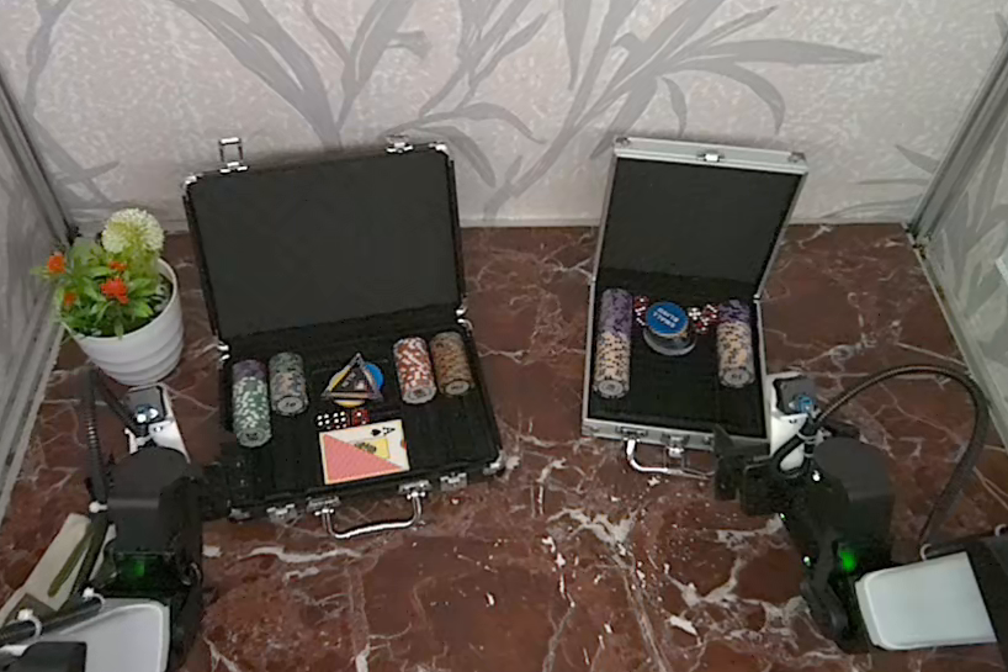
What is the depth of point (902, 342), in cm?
111.3
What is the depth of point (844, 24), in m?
1.046
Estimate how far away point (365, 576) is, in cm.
92.1
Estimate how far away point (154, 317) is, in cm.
99.1
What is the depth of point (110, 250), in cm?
100.9
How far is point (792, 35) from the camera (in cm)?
106.0
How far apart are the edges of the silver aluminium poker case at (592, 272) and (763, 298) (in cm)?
21.2
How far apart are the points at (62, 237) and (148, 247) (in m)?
0.294
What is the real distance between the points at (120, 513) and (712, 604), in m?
0.572
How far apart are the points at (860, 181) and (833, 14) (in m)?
0.273
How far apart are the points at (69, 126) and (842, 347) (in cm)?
99.7
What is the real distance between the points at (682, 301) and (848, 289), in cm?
24.3
